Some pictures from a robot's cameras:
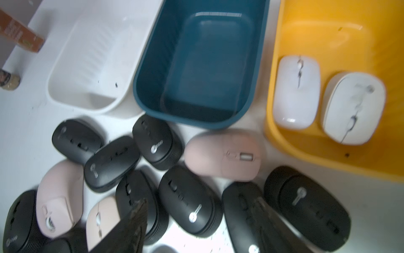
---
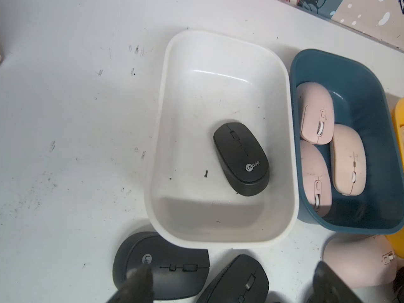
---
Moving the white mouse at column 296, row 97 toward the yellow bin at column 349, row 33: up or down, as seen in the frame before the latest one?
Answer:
Up
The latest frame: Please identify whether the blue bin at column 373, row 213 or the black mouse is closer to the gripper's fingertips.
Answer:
The black mouse
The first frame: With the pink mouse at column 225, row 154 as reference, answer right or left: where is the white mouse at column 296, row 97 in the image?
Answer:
Right
